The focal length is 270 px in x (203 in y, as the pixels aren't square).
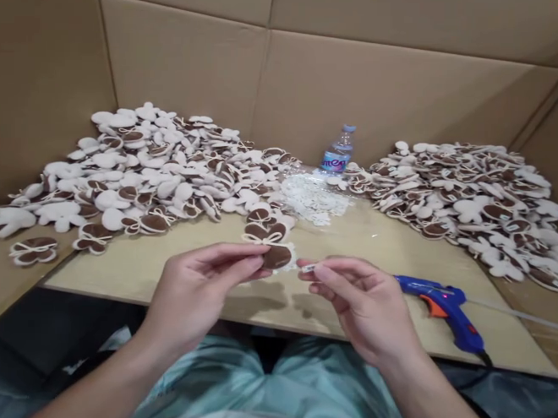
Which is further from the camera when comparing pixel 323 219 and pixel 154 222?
pixel 323 219

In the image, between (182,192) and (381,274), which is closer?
(381,274)

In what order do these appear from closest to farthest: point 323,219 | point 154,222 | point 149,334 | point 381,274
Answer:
1. point 149,334
2. point 381,274
3. point 154,222
4. point 323,219

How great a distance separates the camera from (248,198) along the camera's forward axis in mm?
544

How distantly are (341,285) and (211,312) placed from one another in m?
0.118

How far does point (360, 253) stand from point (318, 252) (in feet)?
0.257

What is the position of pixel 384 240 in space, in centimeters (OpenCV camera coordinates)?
(20.7, 7.9, 54.0)

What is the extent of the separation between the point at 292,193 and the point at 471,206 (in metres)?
0.364

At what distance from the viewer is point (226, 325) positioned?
0.544 metres

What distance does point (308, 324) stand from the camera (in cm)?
36.0

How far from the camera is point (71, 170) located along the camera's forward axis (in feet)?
1.530

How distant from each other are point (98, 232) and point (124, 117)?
1.254 ft

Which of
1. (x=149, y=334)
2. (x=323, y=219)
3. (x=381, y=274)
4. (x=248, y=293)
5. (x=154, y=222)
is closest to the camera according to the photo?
(x=149, y=334)

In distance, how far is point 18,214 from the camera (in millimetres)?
400

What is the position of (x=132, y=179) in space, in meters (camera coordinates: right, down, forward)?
(-0.291, -0.081, 0.518)

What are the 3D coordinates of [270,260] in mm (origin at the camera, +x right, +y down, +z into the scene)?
(-8, 62, 257)

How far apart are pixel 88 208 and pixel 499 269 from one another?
0.723m

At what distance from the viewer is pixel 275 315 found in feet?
1.187

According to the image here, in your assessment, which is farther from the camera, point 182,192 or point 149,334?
point 182,192

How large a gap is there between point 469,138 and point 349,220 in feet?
1.648

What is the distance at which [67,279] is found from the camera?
360mm

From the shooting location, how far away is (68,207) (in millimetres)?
418

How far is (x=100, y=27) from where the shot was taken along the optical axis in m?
0.464
